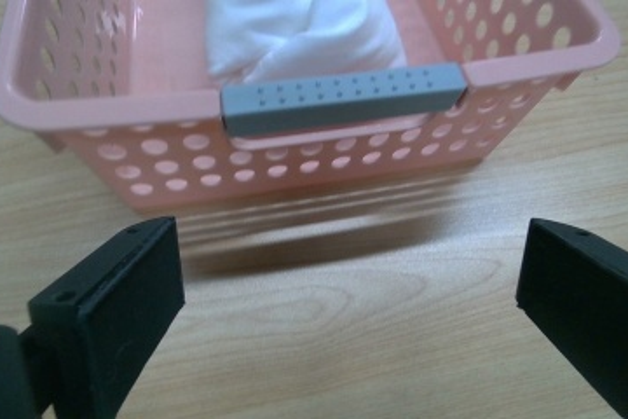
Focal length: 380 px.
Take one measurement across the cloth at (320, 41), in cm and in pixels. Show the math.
Real size ~ 9.2 cm
Edges: (206, 41), (400, 41)
Apparent size = 400 - 206 = 194 px
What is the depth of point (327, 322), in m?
0.170
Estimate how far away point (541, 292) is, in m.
0.089
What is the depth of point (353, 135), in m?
0.155
